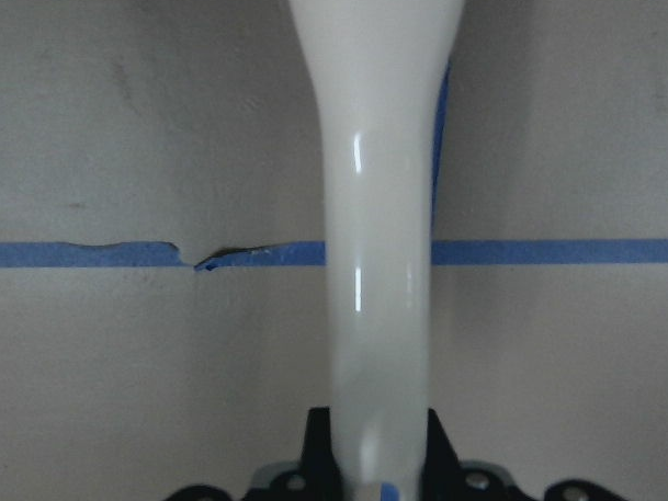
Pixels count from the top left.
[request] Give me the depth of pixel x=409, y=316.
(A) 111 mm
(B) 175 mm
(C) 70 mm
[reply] A
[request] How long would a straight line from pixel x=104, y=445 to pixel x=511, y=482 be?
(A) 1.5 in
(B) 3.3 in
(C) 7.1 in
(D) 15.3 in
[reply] C
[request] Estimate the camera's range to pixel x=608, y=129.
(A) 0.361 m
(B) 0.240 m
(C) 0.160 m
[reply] C
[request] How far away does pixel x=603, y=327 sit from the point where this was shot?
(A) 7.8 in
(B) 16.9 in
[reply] A
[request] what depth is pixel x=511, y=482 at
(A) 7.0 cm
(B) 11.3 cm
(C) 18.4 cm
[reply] B
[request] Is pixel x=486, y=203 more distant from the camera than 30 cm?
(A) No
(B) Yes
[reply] A
